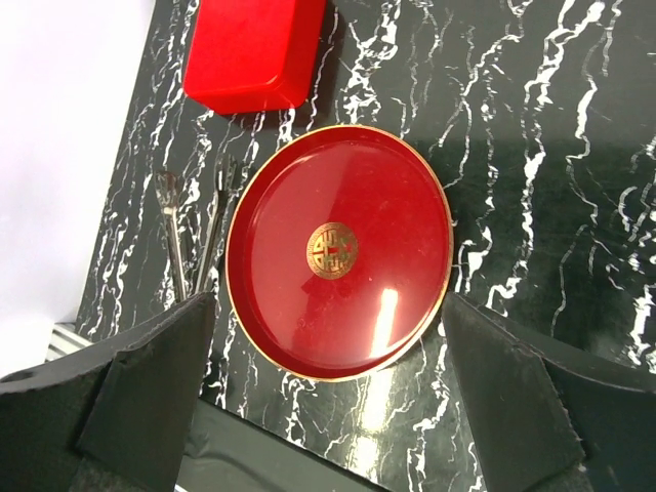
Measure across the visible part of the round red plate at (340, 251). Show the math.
Actual size ≈ 29.8 cm
Opposite edges: (339, 126), (339, 379)
Size in pixels = 379 − 126 = 253 px
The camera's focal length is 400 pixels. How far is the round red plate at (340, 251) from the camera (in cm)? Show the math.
Distance = focal length × actual size ÷ size in pixels = 400 × 29.8 ÷ 253 = 47.1 cm
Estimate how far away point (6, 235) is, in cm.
68.2
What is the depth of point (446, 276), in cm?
39.6
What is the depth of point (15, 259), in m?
0.701
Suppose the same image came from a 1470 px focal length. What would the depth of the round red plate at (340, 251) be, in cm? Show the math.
Distance = focal length × actual size ÷ size in pixels = 1470 × 29.8 ÷ 253 = 173.1 cm
